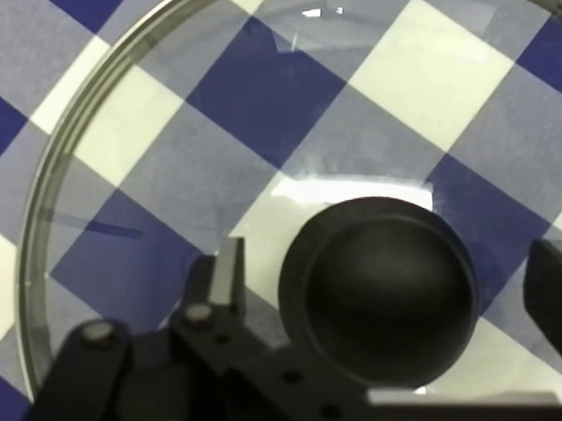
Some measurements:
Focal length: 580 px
the dark knob located at (391, 293) depth (from camera) (m) ... 0.165
nearest pick (the point at (309, 123), the point at (190, 311)) ... point at (190, 311)
sensor-to-point at (125, 329) distance (m) ... 0.114
the point at (266, 63) depth beyond the point at (397, 311) (m) ... 0.048
the point at (539, 190) z distance from camera (m) ... 0.209
distance the point at (539, 190) to the dark knob located at (391, 293) (m) ... 0.081
est. distance the point at (420, 295) to the point at (397, 311) (m) ... 0.008
the point at (420, 295) depth from viewpoint (m) ... 0.165
